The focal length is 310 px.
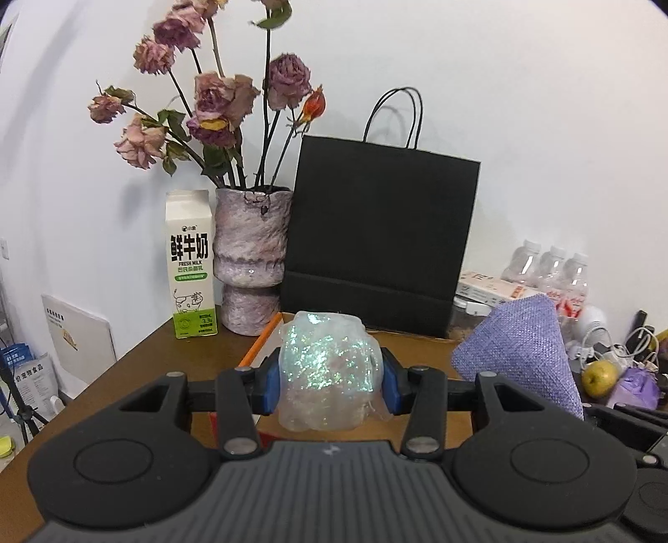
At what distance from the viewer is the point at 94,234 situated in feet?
2.12

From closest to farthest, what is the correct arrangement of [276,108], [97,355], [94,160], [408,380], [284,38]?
[408,380], [276,108], [284,38], [94,160], [97,355]

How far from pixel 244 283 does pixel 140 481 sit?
43.4 centimetres

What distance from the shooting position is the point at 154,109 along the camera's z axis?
52.3 cm

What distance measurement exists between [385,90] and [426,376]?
0.51m

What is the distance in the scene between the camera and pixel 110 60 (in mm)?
489

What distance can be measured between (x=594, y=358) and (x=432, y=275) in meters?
0.45

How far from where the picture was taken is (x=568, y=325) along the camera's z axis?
47.4 cm

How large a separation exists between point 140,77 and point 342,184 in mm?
566

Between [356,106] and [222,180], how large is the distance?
25.7 centimetres

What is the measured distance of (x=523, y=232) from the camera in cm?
49.0

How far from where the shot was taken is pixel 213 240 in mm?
466

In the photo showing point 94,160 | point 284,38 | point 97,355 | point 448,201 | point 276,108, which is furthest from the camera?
point 97,355

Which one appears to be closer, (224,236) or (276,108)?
(276,108)

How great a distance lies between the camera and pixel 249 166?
541mm

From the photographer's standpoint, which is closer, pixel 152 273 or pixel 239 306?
pixel 239 306

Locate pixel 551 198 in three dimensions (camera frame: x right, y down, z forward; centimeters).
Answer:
(40.7, -14.9, 45.9)

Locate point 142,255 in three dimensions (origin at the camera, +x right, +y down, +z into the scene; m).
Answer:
(-0.446, -0.057, 0.636)

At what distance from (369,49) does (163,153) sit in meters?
0.38

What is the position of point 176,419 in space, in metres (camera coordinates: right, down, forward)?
(-0.041, 0.037, 0.069)

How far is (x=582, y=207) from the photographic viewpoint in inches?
17.67

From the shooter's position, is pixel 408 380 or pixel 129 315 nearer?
pixel 408 380

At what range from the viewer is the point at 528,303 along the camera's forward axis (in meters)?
0.18
